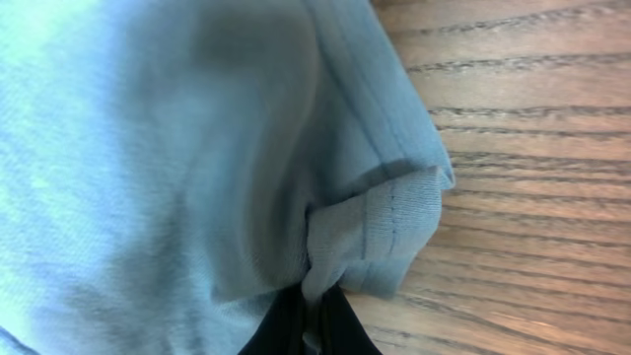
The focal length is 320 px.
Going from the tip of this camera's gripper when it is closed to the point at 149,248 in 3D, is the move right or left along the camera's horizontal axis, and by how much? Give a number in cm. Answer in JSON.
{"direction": "left", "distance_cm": 4.6}

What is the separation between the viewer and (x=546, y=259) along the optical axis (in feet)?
0.291

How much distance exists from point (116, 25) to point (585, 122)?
0.114 m

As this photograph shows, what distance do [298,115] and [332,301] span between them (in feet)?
0.152

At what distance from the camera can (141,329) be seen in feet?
0.321

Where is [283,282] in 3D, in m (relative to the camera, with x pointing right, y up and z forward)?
(-0.009, -0.029, 0.090)

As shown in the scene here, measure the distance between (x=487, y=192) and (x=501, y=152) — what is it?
0.011 metres

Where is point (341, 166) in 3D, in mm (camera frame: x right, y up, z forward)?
(7, 3, 87)

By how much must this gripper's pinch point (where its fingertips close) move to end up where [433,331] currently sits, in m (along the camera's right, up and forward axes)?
(0.037, -0.014, 0.004)

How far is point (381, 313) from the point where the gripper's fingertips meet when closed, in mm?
23

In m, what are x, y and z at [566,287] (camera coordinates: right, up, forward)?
(0.071, -0.031, 0.090)

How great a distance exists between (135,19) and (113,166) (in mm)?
36

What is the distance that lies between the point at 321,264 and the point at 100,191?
0.201 ft

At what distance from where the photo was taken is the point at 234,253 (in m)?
0.092

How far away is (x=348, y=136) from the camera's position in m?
0.085

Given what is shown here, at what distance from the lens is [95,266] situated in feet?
0.285

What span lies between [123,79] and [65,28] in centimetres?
1.5

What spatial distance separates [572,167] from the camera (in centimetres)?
8.2

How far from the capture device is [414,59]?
0.267 ft

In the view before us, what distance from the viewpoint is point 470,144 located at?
8.4 centimetres

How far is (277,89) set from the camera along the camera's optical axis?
7.9 centimetres

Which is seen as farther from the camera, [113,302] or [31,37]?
[113,302]

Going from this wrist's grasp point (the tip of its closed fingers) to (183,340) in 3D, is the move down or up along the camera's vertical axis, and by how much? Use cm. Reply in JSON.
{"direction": "down", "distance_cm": 1.8}
